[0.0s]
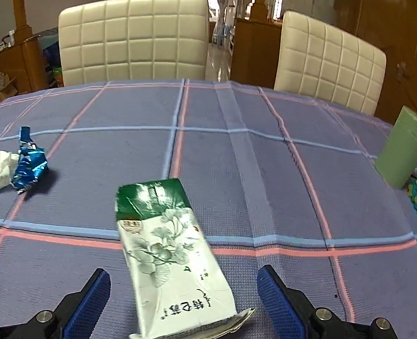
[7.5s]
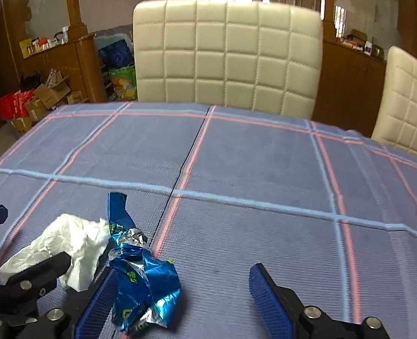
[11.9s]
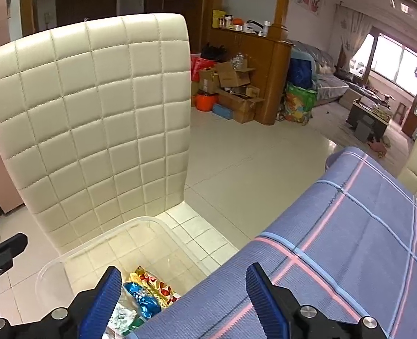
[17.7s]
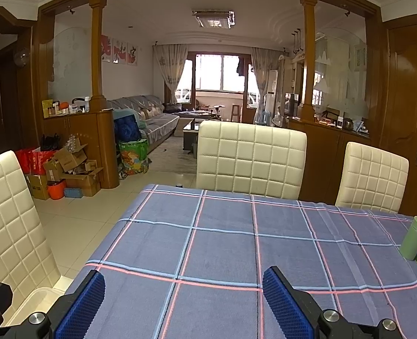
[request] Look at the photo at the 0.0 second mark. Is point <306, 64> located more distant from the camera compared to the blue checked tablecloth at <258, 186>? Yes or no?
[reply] Yes.
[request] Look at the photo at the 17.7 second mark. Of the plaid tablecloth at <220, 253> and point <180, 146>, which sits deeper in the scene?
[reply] The more distant is point <180, 146>.
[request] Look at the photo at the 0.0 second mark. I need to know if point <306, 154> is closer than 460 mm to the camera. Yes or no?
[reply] Yes.
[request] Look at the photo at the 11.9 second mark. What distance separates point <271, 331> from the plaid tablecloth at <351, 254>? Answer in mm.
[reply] That's roughly 207 mm.
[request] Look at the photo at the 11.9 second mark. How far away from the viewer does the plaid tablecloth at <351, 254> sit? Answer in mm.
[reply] 217 mm from the camera.
